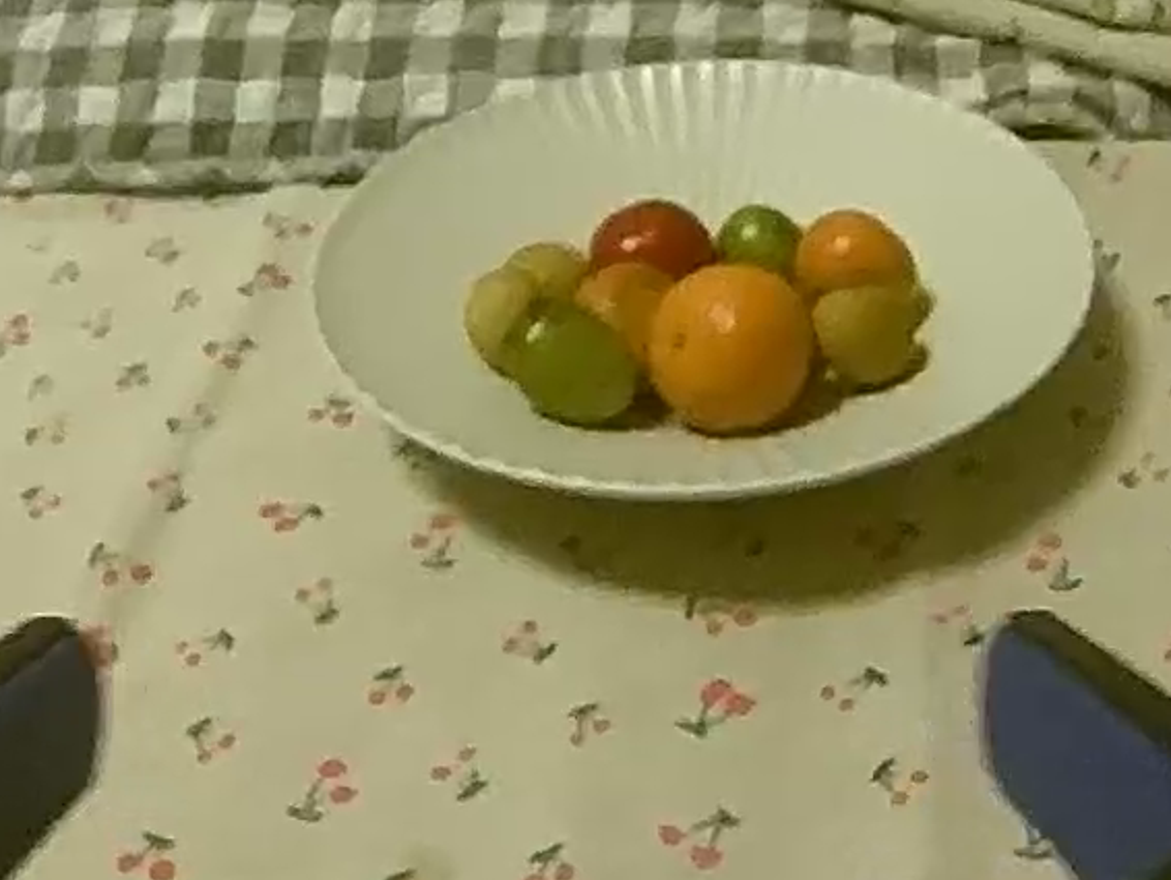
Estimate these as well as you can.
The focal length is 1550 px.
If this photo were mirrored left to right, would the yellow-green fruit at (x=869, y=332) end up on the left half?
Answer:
yes
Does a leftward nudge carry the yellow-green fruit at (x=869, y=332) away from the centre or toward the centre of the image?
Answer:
toward the centre
